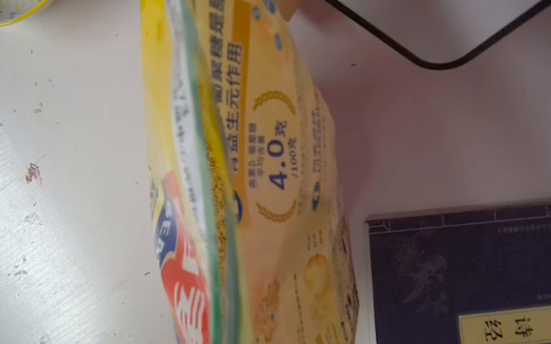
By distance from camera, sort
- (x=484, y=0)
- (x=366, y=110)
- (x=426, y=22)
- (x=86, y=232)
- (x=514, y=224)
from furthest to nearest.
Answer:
(x=514, y=224)
(x=366, y=110)
(x=86, y=232)
(x=426, y=22)
(x=484, y=0)

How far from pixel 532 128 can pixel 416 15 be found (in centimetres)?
18.8

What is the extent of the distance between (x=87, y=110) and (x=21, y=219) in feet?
0.341

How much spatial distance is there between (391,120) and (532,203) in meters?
0.155

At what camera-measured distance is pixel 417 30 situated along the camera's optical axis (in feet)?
0.879

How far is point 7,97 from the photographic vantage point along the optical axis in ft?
0.877

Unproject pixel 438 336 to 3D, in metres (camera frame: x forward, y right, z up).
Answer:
(0.347, 0.143, -0.139)

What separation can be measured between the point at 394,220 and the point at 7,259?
340mm

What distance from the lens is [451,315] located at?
350 millimetres

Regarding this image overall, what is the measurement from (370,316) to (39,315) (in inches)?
11.55

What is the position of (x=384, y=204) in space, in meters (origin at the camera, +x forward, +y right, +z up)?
(0.343, 0.095, -0.028)

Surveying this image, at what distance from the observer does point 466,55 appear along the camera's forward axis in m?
0.271

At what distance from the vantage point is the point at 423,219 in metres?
0.343

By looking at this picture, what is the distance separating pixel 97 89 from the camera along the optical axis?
0.283 meters

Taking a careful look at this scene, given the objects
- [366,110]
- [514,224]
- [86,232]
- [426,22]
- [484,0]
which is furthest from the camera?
[514,224]

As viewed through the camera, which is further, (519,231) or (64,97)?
(519,231)

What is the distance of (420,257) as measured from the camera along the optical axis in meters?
0.343

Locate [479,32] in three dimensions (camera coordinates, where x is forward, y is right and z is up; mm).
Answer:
(255, 129, 84)

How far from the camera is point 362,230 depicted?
34.0cm

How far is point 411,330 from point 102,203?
294mm

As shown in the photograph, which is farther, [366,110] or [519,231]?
[519,231]

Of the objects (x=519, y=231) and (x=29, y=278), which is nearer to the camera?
(x=29, y=278)

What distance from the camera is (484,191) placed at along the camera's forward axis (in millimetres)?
363
